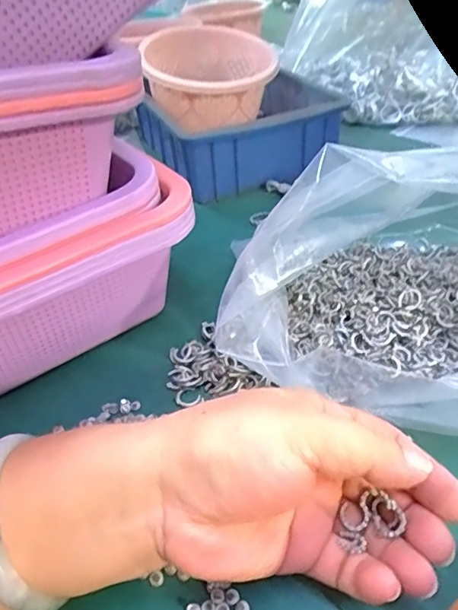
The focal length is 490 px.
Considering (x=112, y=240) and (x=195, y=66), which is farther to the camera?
(x=195, y=66)

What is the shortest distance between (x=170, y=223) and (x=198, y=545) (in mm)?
172

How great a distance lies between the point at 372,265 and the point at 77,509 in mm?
268

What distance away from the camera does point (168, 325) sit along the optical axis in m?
0.34

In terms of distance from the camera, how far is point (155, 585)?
0.705 ft

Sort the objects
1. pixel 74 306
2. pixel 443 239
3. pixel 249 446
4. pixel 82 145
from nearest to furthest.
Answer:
1. pixel 249 446
2. pixel 82 145
3. pixel 74 306
4. pixel 443 239

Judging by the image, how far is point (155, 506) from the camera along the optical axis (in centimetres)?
17.1

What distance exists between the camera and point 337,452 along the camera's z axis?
0.562ft

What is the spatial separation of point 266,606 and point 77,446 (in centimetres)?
10.4

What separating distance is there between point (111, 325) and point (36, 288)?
8.2 centimetres

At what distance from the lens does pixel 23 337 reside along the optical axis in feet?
0.88

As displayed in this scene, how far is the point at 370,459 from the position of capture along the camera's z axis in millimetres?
176

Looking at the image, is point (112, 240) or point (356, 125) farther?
point (356, 125)

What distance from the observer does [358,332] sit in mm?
304

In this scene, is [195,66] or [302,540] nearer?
[302,540]

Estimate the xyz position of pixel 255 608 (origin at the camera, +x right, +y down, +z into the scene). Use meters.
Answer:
(0.011, 0.127, 0.204)

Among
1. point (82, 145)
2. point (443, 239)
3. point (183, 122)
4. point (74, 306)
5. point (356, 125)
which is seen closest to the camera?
point (82, 145)

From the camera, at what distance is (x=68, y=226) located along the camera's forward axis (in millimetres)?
256

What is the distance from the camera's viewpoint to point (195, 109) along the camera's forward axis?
51.7 centimetres

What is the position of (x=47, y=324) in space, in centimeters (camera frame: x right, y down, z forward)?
(-10.2, 1.1, 27.4)

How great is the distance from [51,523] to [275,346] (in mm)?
145

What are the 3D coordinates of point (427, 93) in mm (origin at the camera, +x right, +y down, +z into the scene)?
(245, -262, 605)

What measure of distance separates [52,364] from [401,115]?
0.52m
